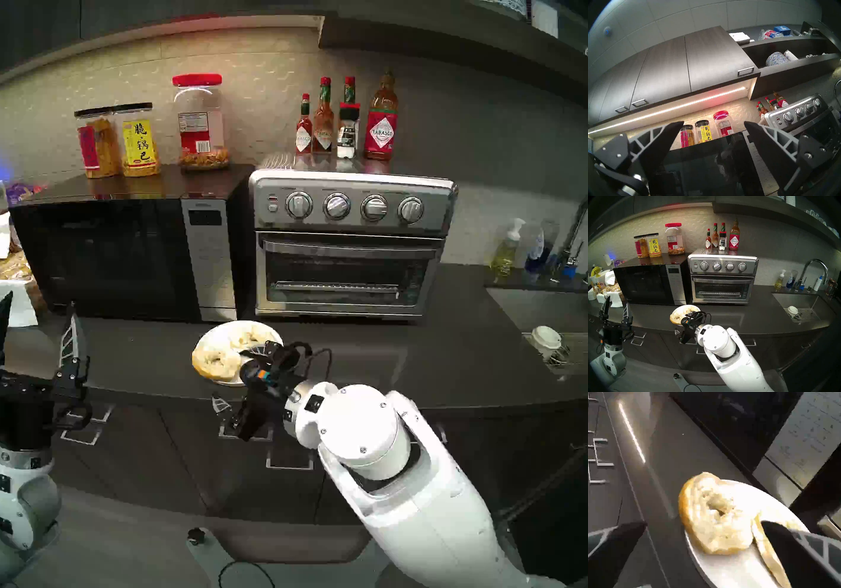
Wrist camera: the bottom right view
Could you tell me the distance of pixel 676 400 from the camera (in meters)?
0.525

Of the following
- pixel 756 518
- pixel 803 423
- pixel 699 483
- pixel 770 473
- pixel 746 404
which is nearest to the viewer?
pixel 699 483

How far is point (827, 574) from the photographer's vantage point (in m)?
0.067

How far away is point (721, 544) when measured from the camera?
0.594ft

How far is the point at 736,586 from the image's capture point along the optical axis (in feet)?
0.551

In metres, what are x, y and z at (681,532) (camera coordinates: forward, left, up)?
(0.204, 0.035, -0.045)

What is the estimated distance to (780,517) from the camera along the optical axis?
257 mm

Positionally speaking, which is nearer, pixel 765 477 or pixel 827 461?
pixel 827 461

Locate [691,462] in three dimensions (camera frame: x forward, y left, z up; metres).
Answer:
(0.317, 0.037, 0.045)

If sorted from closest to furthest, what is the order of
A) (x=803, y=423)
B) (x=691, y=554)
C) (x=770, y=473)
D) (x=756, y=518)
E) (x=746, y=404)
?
(x=691, y=554) → (x=756, y=518) → (x=803, y=423) → (x=770, y=473) → (x=746, y=404)

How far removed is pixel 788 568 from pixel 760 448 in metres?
0.257

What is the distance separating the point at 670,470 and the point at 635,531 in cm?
18.2

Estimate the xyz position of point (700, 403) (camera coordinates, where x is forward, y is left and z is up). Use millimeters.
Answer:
(438, 31, 204)

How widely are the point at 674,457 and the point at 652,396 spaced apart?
30.4cm

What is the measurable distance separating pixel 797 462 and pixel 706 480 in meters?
0.141

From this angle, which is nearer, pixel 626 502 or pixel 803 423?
pixel 626 502

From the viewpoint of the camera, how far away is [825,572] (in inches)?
2.66

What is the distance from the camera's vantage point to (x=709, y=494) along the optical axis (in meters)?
0.213

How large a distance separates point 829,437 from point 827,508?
9.6 centimetres

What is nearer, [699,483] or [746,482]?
[699,483]

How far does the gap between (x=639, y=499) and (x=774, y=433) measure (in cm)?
22.3

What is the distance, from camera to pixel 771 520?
0.788ft

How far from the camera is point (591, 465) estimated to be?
1.710 ft
